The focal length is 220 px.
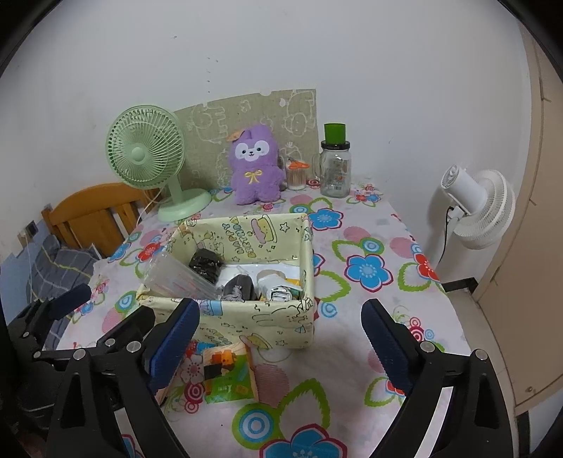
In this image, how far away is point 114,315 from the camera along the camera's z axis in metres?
0.290

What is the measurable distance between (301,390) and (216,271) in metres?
0.197

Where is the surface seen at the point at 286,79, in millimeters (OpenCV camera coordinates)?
(18, -449, 478)

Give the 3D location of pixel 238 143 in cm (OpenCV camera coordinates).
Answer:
(-11.2, -26.3, 53.8)

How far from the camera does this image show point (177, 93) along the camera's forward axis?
0.489 metres

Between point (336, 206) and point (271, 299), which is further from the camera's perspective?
point (336, 206)

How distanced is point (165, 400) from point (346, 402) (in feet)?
0.702

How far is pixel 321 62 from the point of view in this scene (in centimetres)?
44.0

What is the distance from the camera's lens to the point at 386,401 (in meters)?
0.167

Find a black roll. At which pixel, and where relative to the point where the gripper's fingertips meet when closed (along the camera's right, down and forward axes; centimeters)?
(206, 266), offset (-10.6, -0.1, 16.6)

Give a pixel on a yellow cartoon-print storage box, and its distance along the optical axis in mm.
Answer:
(246, 321), 200 mm

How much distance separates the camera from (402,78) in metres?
0.434

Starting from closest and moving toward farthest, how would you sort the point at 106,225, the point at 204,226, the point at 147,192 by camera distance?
1. the point at 204,226
2. the point at 147,192
3. the point at 106,225

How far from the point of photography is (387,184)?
655 mm

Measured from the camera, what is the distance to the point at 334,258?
0.364 m

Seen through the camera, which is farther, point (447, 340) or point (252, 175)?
point (252, 175)

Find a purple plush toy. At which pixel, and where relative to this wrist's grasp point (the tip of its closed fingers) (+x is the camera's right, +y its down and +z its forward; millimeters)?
(255,166), offset (-62, -225, 392)

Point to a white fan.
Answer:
[479,208]

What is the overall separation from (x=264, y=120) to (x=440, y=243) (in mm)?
769

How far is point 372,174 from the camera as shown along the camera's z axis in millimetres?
638

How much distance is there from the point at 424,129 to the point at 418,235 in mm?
438
